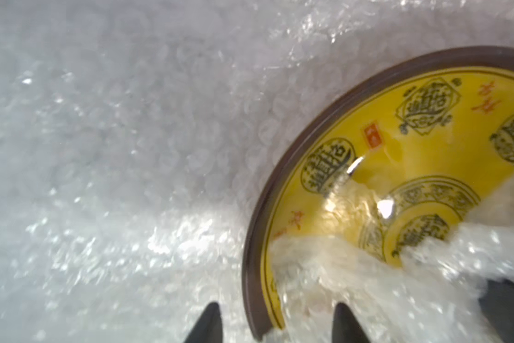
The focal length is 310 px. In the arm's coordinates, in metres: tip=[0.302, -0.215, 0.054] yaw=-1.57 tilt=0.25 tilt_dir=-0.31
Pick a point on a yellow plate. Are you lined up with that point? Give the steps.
Yellow plate: pixel (385, 174)
Where the gripper would land: (278, 266)
Error right in the image ≈ 0.042 m
Error up in the image ≈ 0.032 m
Image right, in the arm's axes = (cos(yaw), sin(yaw)) = (cos(-1.57), sin(-1.57)) = (0.001, -1.000)
Image up, in the arm's axes = (-sin(yaw), cos(yaw)) = (1.000, 0.001)
Move = error right × image right + error up × image up = 0.042 × (0.001, -1.000) + 0.032 × (1.000, 0.001) = (0.032, -0.042) m
Goal = tip + move = (0.302, -0.215) + (0.032, -0.042) = (0.334, -0.257) m
Distance to move = √(0.032² + (-0.042)²) = 0.053 m
Lined up (within 0.02 m)? 0.053 ≥ 0.02, so no
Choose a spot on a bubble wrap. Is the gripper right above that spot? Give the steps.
Bubble wrap: pixel (104, 33)
Where the gripper would land: (278, 266)
Error right in the image ≈ -0.058 m
Error up in the image ≈ 0.080 m
Image right, in the arm's axes = (cos(yaw), sin(yaw)) = (cos(-1.57), sin(-1.57)) = (0.001, -1.000)
Image up, in the arm's axes = (-sin(yaw), cos(yaw)) = (1.000, 0.001)
Move = error right × image right + error up × image up = -0.058 × (0.001, -1.000) + 0.080 × (1.000, 0.001) = (0.080, 0.058) m
Goal = tip + move = (0.302, -0.215) + (0.080, 0.058) = (0.382, -0.157) m
Distance to move = √(0.080² + 0.058²) = 0.099 m
Lined up (within 0.02 m)? 0.099 ≥ 0.02, so no
